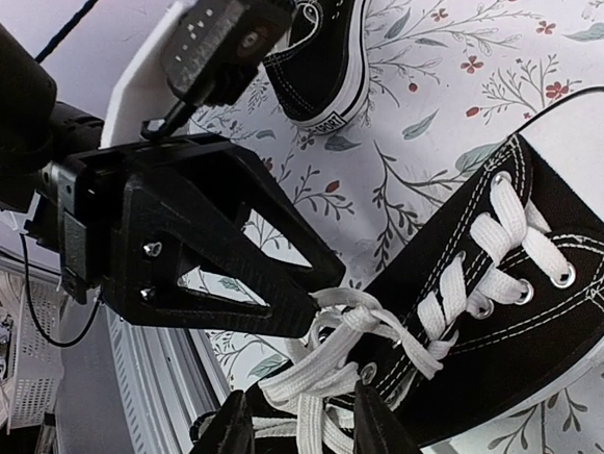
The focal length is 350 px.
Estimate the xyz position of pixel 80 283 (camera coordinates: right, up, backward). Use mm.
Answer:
(-92, -24, -127)

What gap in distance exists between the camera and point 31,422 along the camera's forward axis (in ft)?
1.722

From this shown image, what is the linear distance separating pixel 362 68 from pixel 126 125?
0.553 ft

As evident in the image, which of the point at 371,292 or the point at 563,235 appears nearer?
the point at 563,235

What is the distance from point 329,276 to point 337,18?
0.651ft

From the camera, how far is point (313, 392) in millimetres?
112

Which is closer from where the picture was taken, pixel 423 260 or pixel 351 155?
pixel 423 260

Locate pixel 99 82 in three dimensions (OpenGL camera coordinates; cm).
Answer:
(-35.9, 25.4, -52.2)

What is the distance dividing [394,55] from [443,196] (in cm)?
12.3

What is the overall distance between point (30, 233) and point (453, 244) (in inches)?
17.81

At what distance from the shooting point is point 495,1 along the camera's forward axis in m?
0.181

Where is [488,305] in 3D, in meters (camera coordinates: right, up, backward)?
(0.066, -0.028, -0.112)

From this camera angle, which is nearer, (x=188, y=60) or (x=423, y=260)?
(x=188, y=60)

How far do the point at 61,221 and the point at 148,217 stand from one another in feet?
0.140

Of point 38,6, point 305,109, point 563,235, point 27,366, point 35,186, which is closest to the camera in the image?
point 563,235

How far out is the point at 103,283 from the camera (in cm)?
13.5

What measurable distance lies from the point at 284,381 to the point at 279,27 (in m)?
0.131

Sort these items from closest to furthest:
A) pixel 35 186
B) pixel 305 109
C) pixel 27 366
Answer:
pixel 35 186
pixel 305 109
pixel 27 366

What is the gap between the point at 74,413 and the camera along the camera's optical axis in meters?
0.454

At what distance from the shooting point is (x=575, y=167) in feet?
0.313

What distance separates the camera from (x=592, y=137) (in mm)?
93

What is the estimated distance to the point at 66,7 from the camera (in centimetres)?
42.2

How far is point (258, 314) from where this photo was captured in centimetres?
12.7
